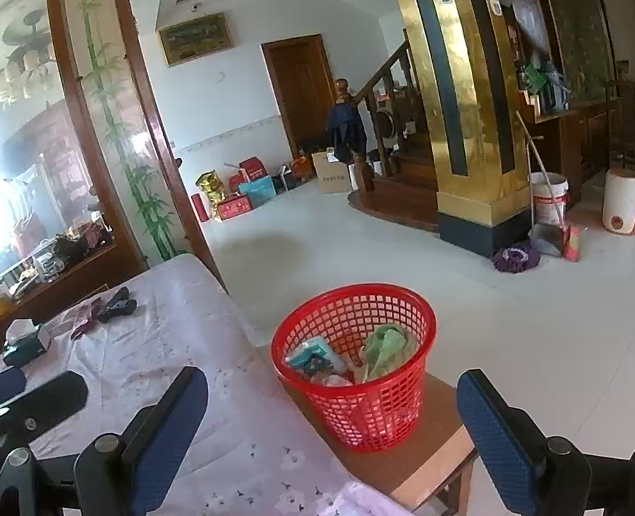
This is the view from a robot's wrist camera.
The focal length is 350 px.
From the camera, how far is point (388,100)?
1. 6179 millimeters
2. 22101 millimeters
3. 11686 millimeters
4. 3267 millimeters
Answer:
4
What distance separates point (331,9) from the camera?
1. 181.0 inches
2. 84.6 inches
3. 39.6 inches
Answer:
1
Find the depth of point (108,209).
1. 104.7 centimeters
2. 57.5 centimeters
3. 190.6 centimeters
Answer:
1
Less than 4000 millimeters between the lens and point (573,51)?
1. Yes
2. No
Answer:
1
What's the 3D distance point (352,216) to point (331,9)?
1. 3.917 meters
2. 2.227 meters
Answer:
1
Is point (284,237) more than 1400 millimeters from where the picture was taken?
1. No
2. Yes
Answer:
2
